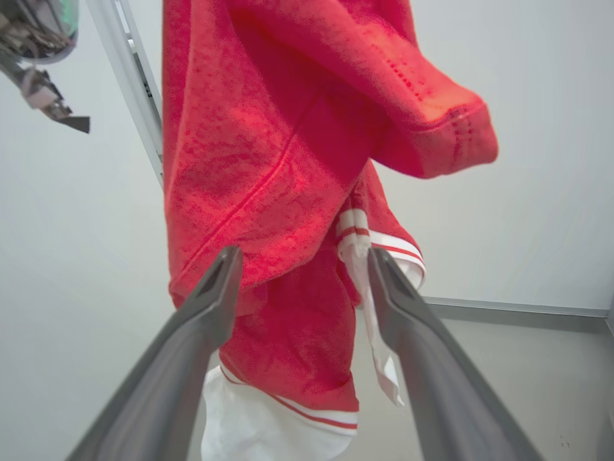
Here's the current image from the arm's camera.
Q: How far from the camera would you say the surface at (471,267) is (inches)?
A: roughly 26.3 in
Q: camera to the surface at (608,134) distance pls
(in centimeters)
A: roughly 48.9 cm
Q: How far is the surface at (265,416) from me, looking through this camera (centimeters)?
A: roughly 21.9 cm
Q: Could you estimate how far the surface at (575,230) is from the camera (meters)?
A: roughly 0.567 m
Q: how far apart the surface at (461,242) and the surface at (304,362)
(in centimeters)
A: roughly 56.1 cm
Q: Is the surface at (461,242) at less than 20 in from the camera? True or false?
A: false
